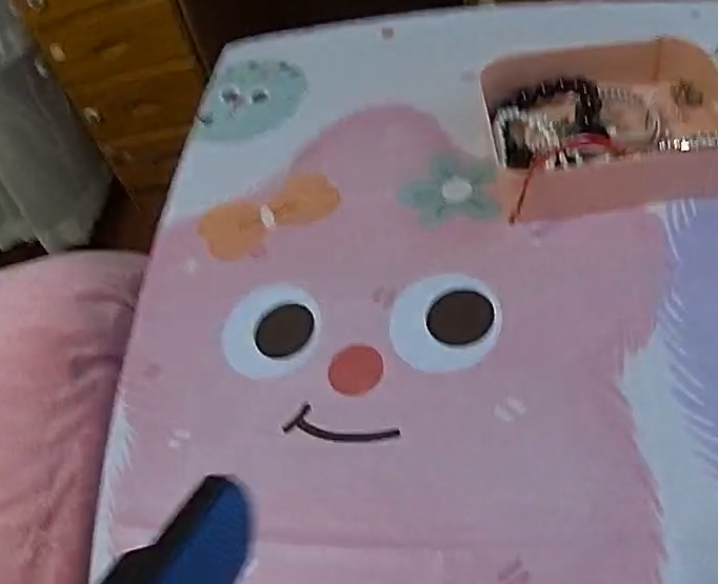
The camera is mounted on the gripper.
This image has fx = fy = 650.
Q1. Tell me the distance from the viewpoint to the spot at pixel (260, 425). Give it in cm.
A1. The spot at pixel (260, 425) sits about 38.0 cm away.

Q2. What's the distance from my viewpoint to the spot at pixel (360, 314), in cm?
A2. Roughly 40.6 cm.

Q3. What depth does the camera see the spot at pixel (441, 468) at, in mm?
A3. Roughly 337 mm.

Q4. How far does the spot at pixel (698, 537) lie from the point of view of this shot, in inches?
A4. It's roughly 10.9 in from the lens.

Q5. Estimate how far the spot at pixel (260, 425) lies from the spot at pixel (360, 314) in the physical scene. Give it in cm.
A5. The distance is about 9.3 cm.

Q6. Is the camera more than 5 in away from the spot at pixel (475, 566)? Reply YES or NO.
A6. YES

